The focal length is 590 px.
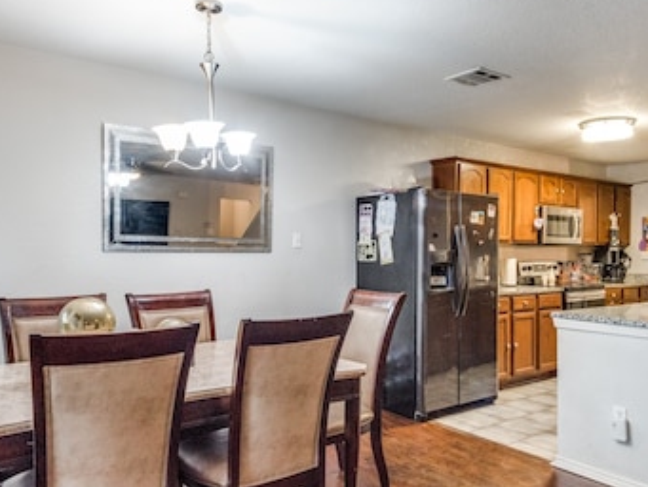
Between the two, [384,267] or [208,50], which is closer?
[208,50]

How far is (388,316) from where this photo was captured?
292cm

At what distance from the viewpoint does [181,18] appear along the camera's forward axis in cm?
287

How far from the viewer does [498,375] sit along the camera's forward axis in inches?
199

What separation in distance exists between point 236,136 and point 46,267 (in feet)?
4.84

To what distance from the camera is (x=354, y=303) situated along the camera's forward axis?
10.5 feet

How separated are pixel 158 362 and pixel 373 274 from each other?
3.03 metres

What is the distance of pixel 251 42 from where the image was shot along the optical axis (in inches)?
125

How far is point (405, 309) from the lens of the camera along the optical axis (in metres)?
4.37

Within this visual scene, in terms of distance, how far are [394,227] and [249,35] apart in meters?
1.90

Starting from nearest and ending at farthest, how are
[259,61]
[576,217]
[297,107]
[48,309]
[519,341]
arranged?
[48,309], [259,61], [297,107], [519,341], [576,217]

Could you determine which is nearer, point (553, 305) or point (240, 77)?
point (240, 77)

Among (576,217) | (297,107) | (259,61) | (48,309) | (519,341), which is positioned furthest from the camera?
(576,217)

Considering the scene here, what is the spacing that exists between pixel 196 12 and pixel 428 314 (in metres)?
2.58

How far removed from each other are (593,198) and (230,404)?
225 inches

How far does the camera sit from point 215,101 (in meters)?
4.04

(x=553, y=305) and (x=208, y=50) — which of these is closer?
(x=208, y=50)

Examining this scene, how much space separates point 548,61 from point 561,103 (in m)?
1.00

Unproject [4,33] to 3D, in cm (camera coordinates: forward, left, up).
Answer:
(314, 164, 108)

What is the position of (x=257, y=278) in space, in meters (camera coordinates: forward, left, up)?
(4.22, 0.47, -0.25)

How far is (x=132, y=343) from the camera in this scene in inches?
65.6

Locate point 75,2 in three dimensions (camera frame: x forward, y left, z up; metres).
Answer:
(2.73, 1.11, 1.08)

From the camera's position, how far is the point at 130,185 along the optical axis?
369 centimetres
